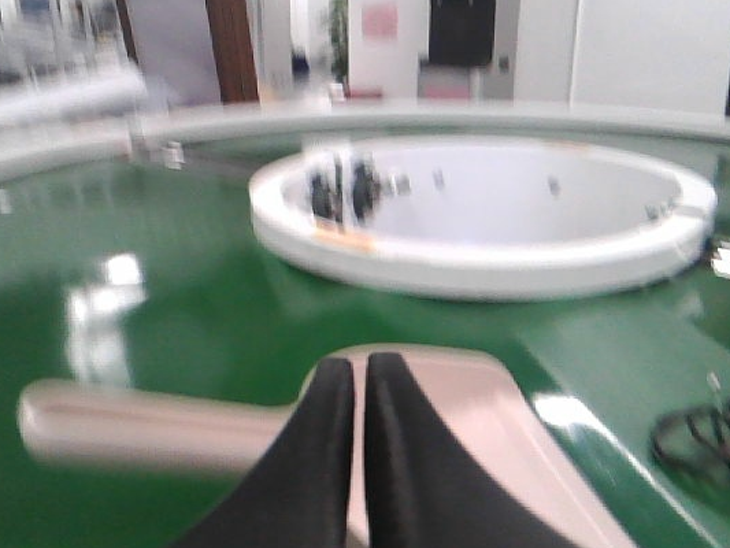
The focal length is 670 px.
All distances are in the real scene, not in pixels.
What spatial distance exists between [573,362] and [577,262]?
138 mm

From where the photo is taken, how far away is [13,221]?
877 millimetres

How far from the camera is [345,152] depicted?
1082 millimetres

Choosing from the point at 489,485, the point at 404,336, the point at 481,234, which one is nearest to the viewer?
the point at 489,485

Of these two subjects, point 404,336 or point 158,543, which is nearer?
point 158,543

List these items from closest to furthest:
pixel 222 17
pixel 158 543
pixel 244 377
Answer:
pixel 158 543 < pixel 244 377 < pixel 222 17

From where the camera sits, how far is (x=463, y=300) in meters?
0.635

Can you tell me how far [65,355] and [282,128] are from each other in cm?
112.0

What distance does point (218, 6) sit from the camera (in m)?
1.878

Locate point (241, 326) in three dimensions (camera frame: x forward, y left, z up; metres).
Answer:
(0.587, 0.107, -0.045)

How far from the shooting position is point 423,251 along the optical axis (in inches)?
25.76

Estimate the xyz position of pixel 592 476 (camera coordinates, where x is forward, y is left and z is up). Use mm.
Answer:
(404, -131, -116)

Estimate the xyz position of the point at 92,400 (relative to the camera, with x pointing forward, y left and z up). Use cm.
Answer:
(32.9, 13.1, -6.0)

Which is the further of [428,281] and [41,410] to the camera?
[428,281]

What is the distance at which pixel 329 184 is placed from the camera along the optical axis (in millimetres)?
1021

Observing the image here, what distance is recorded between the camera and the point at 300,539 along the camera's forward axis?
72 mm

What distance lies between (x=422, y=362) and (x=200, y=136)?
111.8 centimetres

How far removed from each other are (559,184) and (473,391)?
746 millimetres

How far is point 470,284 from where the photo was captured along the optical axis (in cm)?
63.2

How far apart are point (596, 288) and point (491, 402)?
0.753ft

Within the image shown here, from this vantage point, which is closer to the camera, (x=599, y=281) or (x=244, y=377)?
(x=244, y=377)

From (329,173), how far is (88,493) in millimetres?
699

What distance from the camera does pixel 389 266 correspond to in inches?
25.59
